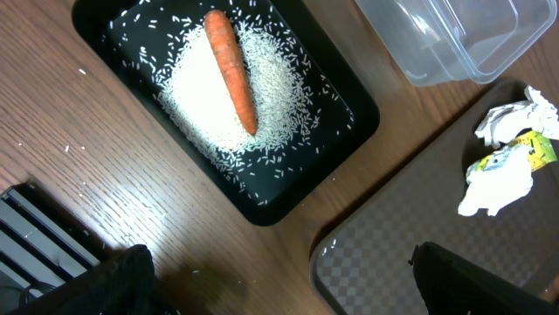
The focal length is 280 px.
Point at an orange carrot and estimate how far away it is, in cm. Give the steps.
Location: (232, 71)
Edges: (222, 76), (244, 68)
Apparent span = √((244 − 222)² + (76 − 68)²) = 23 px
Actual span ≈ 2.4 cm
Distance = focal length × actual span ÷ apparent span = 280 × 2.4 ÷ 23 = 29.2 cm
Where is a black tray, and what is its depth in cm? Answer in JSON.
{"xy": [358, 122], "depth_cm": 34.4}
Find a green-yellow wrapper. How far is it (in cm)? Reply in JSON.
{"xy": [533, 150], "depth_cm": 39.1}
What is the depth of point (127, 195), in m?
0.293
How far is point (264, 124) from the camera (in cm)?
32.0
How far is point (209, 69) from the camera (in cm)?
30.2
